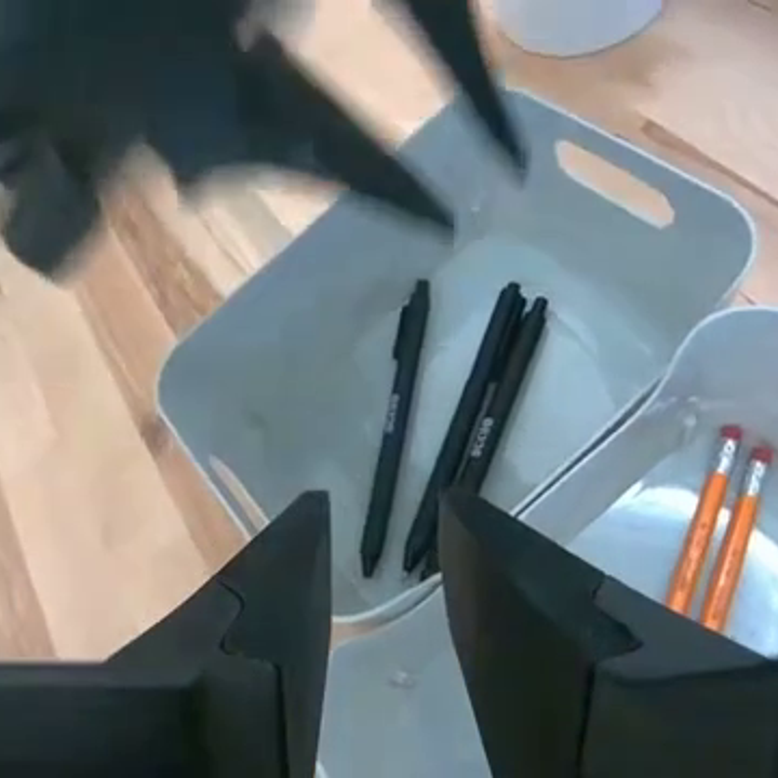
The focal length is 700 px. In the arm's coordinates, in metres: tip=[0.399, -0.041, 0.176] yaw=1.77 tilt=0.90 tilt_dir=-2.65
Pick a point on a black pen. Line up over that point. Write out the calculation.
Black pen: at (409, 342)
Going straight down, the gripper lands at: (515, 662)
Offset right in the picture: about -0.029 m
Offset up in the picture: about 0.143 m
Picture right, in the arm's axes = (cos(yaw), sin(yaw)) = (cos(1.77), sin(1.77)) = (-0.198, 0.980)
Picture up, in the arm's axes = (-sin(yaw), cos(yaw)) = (-0.980, -0.198)
Move = offset right * picture right + offset up * picture up = -0.029 * (-0.198, 0.980) + 0.143 * (-0.980, -0.198) = (-0.134, -0.057) m
Target = tip + move = (0.399, -0.041) + (-0.134, -0.057) = (0.265, -0.098) m
Distance to move = sqrt((-0.134)^2 + (-0.057)^2) = 0.146 m
Already lined up (within 0.02 m)? 0.146 >= 0.02, so no
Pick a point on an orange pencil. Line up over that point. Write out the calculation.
Orange pencil: at (731, 433)
Going straight down, the gripper lands at: (515, 662)
Offset right in the picture: about 0.091 m
Offset up in the picture: about 0.076 m
Picture right, in the arm's axes = (cos(yaw), sin(yaw)) = (cos(1.77), sin(1.77)) = (-0.198, 0.980)
Picture up, in the arm's axes = (-sin(yaw), cos(yaw)) = (-0.980, -0.198)
Move = offset right * picture right + offset up * picture up = 0.091 * (-0.198, 0.980) + 0.076 * (-0.980, -0.198) = (-0.092, 0.074) m
Target = tip + move = (0.399, -0.041) + (-0.092, 0.074) = (0.307, 0.033) m
Distance to move = sqrt((-0.092)^2 + 0.074^2) = 0.118 m
Already lined up (within 0.02 m)? 0.118 >= 0.02, so no
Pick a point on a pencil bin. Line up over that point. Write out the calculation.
Pencil bin: at (614, 238)
Going straight down, the gripper lands at: (515, 662)
Offset right in the picture: about 0.065 m
Offset up in the picture: about 0.158 m
Picture right, in the arm's axes = (cos(yaw), sin(yaw)) = (cos(1.77), sin(1.77)) = (-0.198, 0.980)
Picture up, in the arm's axes = (-sin(yaw), cos(yaw)) = (-0.980, -0.198)
Move = offset right * picture right + offset up * picture up = 0.065 * (-0.198, 0.980) + 0.158 * (-0.980, -0.198) = (-0.168, 0.032) m
Target = tip + move = (0.399, -0.041) + (-0.168, 0.032) = (0.231, -0.009) m
Distance to move = sqrt((-0.168)^2 + 0.032^2) = 0.171 m
Already lined up (within 0.02 m)? 0.171 >= 0.02, so no
